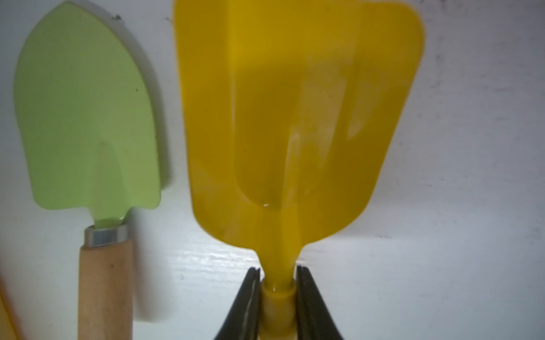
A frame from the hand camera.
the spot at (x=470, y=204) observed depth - 10.8 centimetres.
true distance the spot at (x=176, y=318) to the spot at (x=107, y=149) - 11.1 centimetres.
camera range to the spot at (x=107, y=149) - 10.2 centimetres.
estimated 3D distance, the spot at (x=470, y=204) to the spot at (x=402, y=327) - 8.5 centimetres.
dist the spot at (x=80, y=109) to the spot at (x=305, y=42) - 11.7 centimetres.
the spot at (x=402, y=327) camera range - 12.5 centimetres.
